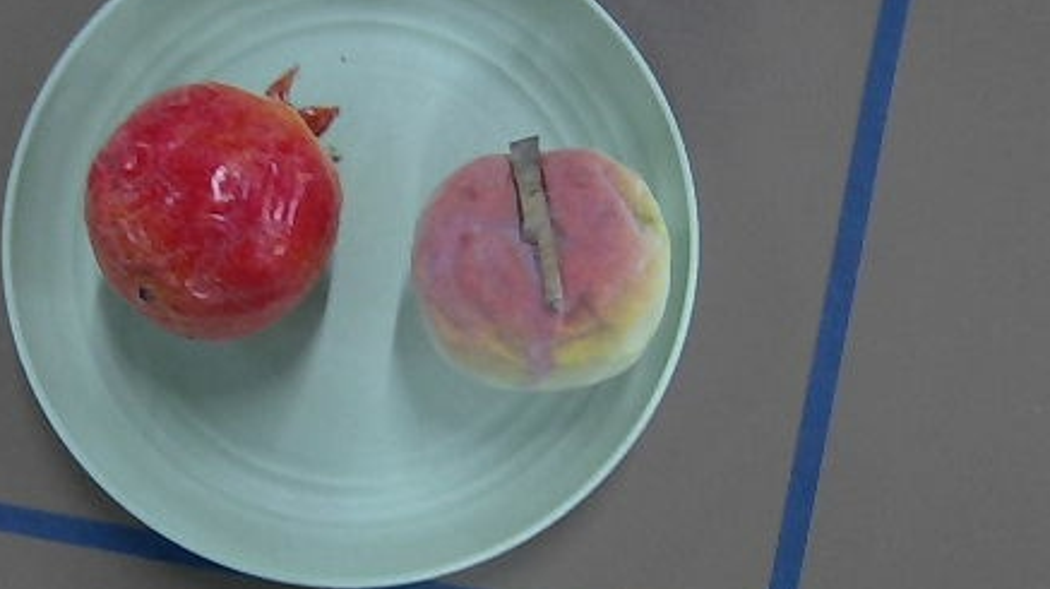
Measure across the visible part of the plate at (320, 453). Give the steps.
True size: about 23.0 cm
Edges: (3, 246), (697, 246)
Size in the image = 697 - 3 = 694 px
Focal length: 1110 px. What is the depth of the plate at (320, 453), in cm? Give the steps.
Distance = focal length * true size / size in the image = 1110 * 23.0 / 694 = 36.8 cm
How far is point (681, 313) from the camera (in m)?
0.367
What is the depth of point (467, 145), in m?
0.392
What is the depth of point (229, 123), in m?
0.322
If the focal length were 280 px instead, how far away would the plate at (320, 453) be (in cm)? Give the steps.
Distance = focal length * true size / size in the image = 280 * 23.0 / 694 = 9.3 cm
